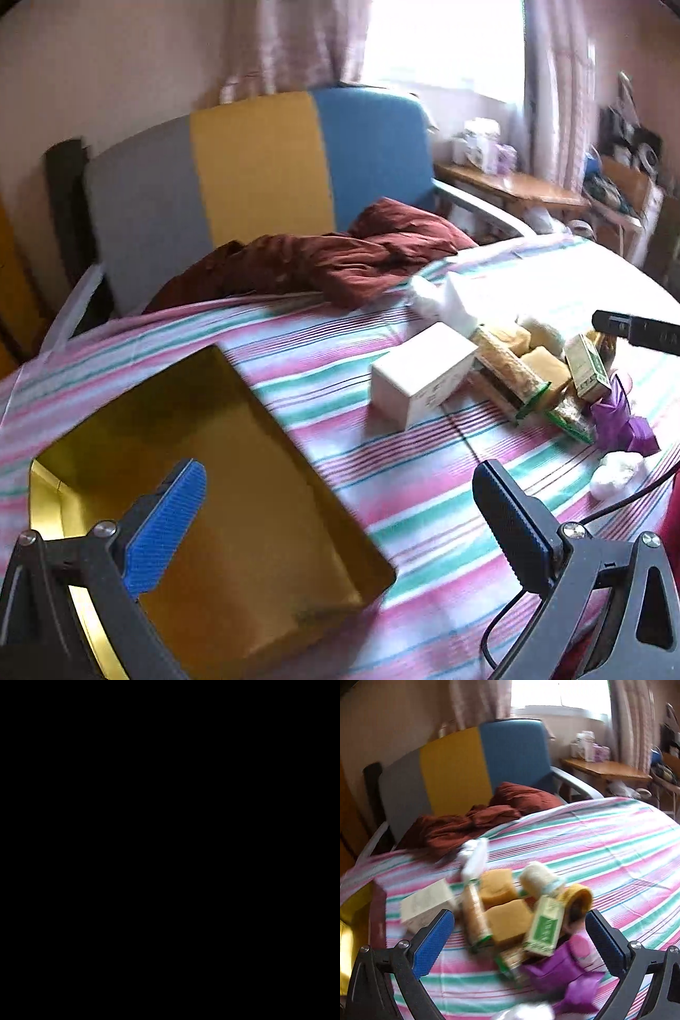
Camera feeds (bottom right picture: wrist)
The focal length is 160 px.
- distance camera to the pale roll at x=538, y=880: 9 inches
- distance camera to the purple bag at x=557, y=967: 5 inches
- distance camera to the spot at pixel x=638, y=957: 2 inches
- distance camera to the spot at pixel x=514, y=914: 8 inches
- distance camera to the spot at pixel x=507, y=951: 7 inches
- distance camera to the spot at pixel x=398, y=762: 27 inches
